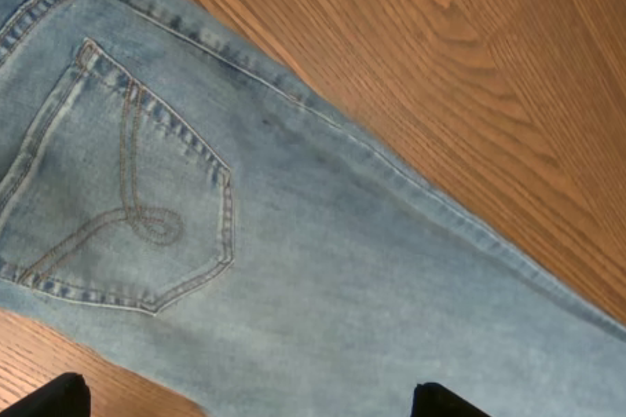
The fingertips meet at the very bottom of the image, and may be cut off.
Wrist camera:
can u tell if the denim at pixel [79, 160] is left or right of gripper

Left

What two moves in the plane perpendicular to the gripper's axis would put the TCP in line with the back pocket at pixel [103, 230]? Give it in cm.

Left 9.8 cm; down 5.2 cm

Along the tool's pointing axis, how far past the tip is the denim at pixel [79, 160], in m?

0.202 m

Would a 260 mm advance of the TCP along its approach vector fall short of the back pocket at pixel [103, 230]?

No

